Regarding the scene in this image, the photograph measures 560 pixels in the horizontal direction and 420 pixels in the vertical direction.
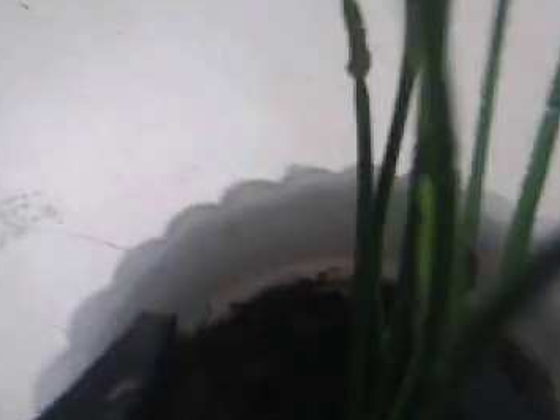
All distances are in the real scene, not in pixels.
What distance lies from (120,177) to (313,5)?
0.10 metres

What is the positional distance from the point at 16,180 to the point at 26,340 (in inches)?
2.02

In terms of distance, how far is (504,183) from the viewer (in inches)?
9.69

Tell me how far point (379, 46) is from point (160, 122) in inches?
3.30

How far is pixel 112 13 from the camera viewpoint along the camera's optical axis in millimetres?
274

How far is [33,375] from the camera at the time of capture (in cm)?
20.3

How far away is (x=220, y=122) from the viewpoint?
9.87 inches

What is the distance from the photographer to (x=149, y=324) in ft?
0.37

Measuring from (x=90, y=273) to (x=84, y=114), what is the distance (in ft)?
0.19

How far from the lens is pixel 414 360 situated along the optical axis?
0.343 ft

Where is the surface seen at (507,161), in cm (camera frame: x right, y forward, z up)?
(7.4, 25.1, 1.6)

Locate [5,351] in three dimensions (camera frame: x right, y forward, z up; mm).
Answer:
(-71, 205, -36)

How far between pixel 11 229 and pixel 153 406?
0.14 m

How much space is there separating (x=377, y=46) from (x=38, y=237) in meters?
0.13

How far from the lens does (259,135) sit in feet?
0.82

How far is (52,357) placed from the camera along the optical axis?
0.21m

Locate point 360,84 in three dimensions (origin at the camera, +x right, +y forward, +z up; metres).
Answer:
(0.028, 0.263, 0.043)

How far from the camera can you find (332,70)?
0.27m
